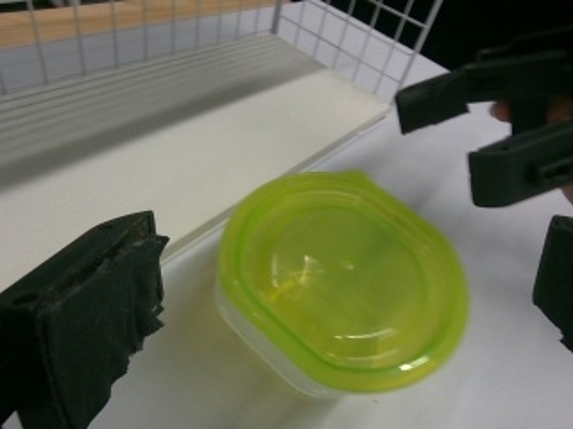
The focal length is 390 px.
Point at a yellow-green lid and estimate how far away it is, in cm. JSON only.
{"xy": [346, 276], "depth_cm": 17.7}
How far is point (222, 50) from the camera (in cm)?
35.4
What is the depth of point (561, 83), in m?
0.193
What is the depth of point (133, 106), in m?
0.267
